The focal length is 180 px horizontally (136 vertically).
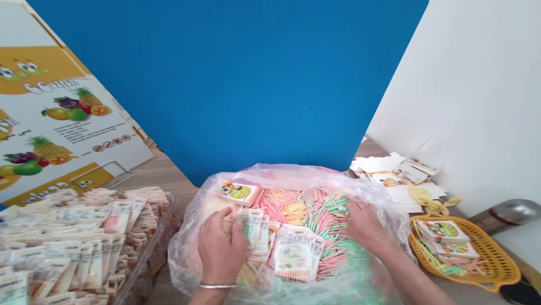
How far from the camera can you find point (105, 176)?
0.779 meters

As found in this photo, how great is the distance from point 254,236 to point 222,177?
0.648 feet

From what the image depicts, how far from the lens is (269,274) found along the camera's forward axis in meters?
0.281

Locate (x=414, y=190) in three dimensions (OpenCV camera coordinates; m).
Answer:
(0.513, 0.175, 0.549)

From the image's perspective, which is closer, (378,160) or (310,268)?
(310,268)

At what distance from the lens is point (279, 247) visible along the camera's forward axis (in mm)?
310

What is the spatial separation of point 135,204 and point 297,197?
1.223 ft

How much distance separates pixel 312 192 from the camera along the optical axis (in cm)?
44.3

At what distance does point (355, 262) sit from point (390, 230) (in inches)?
5.15

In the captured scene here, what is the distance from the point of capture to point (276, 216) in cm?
38.3

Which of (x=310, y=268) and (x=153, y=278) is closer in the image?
(x=310, y=268)

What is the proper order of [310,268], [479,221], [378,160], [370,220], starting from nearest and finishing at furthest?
1. [310,268]
2. [370,220]
3. [479,221]
4. [378,160]

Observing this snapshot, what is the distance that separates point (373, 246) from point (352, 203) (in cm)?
12.0

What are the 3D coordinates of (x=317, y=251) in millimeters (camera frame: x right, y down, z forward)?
(92, 258, 304)

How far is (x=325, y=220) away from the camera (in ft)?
1.209

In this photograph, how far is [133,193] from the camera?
1.596ft

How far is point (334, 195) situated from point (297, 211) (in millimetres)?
111

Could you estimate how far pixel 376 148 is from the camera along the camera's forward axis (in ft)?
2.961

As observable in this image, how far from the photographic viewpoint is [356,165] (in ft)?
2.279

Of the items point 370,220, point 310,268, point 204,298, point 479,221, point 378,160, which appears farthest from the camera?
point 378,160

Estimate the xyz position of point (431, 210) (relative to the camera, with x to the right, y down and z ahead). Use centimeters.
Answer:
(53.2, 25.1, 49.1)

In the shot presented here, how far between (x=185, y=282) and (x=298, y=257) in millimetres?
201

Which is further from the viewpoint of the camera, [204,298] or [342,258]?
[342,258]
